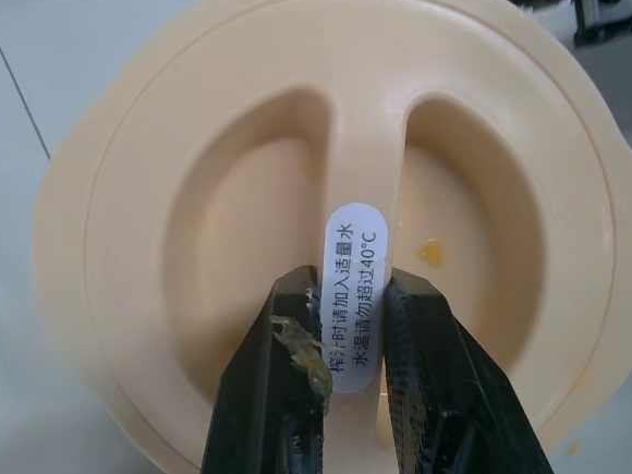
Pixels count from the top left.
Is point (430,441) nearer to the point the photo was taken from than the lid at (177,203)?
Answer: yes
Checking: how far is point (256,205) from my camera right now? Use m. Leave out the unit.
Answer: 0.110
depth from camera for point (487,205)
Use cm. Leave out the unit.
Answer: 11.0
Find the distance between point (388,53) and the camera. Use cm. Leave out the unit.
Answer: 9.7
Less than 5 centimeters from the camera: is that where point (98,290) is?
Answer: no
